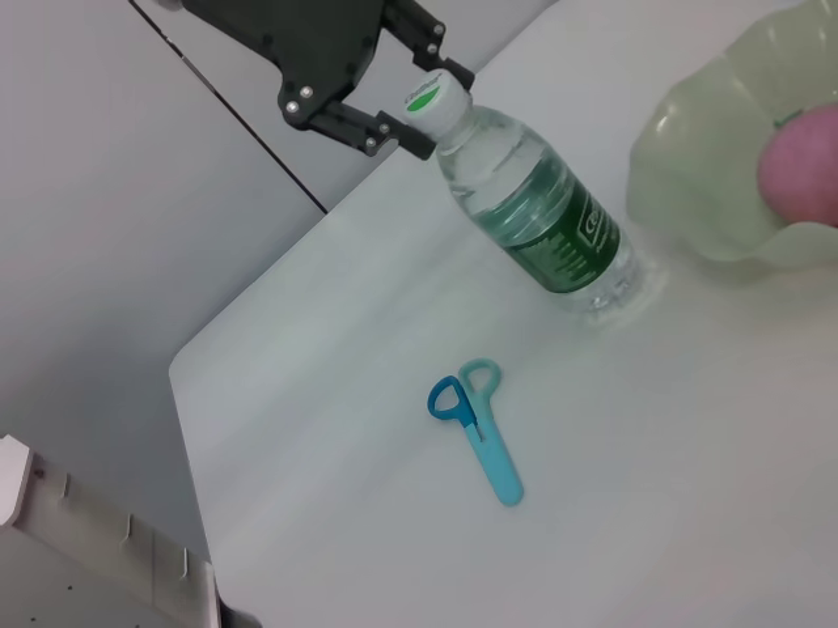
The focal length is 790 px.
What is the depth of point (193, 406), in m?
0.743
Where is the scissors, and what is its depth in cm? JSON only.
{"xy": [473, 411], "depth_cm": 48.8}
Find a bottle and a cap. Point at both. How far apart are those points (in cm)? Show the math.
Bottle: at (507, 177), depth ~ 40.2 cm
Cap: at (437, 104), depth ~ 38.8 cm
Gap across the image ~ 4.9 cm
Depth gap = 40.2 - 38.8 = 1.4 cm
Straight-line distance = sqrt(gap across the image**2 + depth gap**2) = sqrt(4.9**2 + 1.4**2) = 5.1 cm
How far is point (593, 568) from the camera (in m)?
0.373
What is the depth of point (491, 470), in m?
0.445
